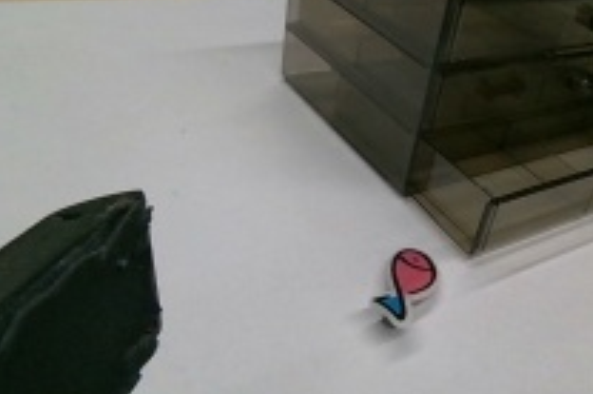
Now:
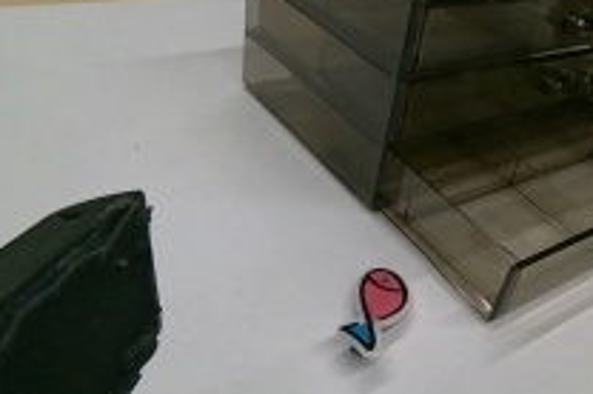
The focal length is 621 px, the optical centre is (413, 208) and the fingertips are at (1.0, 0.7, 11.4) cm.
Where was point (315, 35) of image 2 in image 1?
[354, 29]
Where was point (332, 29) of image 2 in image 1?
[371, 24]
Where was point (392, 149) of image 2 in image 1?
[424, 138]
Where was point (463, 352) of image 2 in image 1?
[488, 325]
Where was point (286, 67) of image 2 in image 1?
[325, 59]
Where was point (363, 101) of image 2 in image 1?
[398, 91]
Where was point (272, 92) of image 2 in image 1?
[310, 84]
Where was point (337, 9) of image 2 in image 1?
[376, 5]
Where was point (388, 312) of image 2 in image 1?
[417, 287]
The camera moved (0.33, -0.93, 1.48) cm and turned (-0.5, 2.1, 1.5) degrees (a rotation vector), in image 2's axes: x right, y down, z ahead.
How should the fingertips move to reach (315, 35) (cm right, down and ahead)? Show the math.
Same point in image 1: (354, 29)
Lens distortion: small
Without the rotation = (354, 29) rotated by (0.5, -2.1, -1.5) degrees = (326, 24)
Disparity in x = 326 - 315 = 11 px
Pixels from centre = 326 - 413 = -87 px
Depth = (focal length × move right - pixels from centre × move ahead) / disparity = (621 × 0.33 - (-87) × 1.48) / 11 = (204.93 - (-128.76)) / 11 = 333.69 / 11 = 30.3 cm
Right of the camera = (x - centre x) × depth / focal length = (315 - 413) × 30.3 / 621 = -4.8 cm
Down from the camera = (y - centre y) × depth / focal length = (35 - 208) × 30.3 / 621 = -8.4 cm
From the fingertips = (right, down, depth) - fingertips = (-4.8, -8.4, 30.3) - (1.0, 0.7, 11.4) = (-5.8, -9.1, 18.9) cm
Would the fingertips close on that exact spot? no
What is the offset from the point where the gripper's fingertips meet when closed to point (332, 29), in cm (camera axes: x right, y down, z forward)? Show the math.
Same point in image 1: (371, 24)
Lens distortion: small, but the parallax is too slight for a reliable depth
Depth by eye ≈ 28.3 cm
Right of the camera = (x - centre x) × depth / focal length = (332 - 413) × 28.3 / 621 = -3.7 cm
Down from the camera = (y - centre y) × depth / focal length = (29 - 208) × 28.3 / 621 = -8.2 cm
From the fingertips = (right, down, depth) - fingertips = (-3.7, -8.2, 28.3) - (1.0, 0.7, 11.4) = (-4.7, -8.9, 16.9) cm
Would the fingertips close on that exact spot? no
